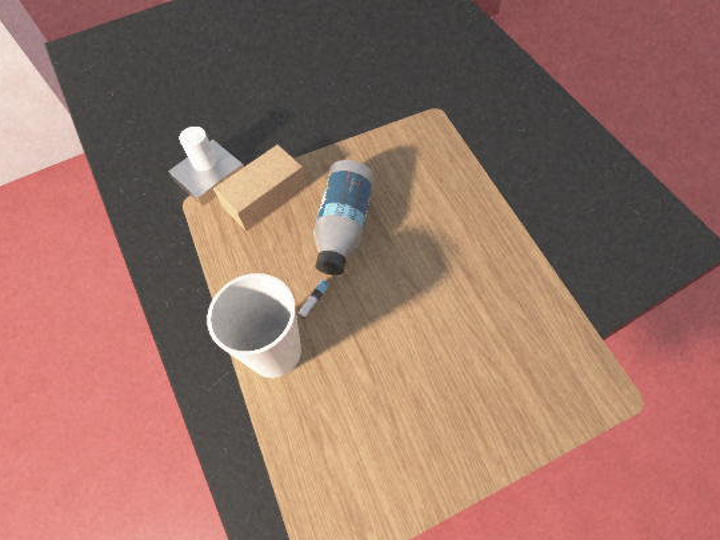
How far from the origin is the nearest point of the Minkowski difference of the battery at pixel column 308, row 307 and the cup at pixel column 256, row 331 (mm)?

15 mm

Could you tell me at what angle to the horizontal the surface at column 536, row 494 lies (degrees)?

0°

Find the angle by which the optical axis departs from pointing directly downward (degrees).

27°

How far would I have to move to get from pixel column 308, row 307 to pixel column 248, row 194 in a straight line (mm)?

143 mm

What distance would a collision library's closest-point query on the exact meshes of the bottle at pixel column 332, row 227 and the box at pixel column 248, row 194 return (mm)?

29 mm

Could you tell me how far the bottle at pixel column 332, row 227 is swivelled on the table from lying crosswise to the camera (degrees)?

80°

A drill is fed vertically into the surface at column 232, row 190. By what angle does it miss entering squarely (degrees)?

0°

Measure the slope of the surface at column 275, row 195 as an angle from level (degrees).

89°

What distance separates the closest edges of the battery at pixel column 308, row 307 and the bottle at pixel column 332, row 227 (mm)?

6 mm

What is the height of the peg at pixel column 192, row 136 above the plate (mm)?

45 mm

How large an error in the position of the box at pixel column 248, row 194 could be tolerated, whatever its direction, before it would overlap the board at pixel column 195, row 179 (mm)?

18 mm

